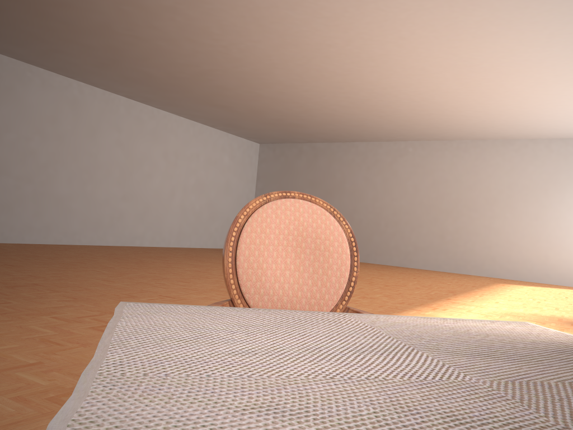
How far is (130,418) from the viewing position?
340 mm

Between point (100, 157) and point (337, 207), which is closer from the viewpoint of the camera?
point (100, 157)

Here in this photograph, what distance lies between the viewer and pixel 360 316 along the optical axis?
866mm

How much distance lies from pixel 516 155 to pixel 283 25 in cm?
926

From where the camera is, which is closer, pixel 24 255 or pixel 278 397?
pixel 278 397

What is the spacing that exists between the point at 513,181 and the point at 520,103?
12.9 ft

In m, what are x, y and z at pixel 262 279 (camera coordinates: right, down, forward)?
(-0.06, 0.16, 1.32)

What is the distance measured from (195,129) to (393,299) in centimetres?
1070

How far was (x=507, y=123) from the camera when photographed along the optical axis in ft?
41.0

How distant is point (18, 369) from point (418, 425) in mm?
2636

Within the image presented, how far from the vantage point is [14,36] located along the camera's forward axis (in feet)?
30.7

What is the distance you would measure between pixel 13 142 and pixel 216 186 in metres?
7.01

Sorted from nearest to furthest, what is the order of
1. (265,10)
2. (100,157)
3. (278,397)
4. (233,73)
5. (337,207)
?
(278,397) → (265,10) → (233,73) → (100,157) → (337,207)

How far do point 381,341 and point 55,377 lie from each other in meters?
2.24

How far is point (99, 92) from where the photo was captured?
12.6 metres

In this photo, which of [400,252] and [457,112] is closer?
[457,112]

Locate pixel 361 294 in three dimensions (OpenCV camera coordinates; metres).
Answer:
(1.08, 1.05, 7.09)

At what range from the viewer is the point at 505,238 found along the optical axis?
46.4 ft

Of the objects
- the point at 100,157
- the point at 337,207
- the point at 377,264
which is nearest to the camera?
the point at 100,157

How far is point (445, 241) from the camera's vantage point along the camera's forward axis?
15020mm

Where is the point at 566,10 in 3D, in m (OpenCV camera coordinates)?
(3.65, -2.75, 6.47)

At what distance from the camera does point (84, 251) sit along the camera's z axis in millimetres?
10469

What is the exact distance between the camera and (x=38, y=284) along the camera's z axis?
5349 mm
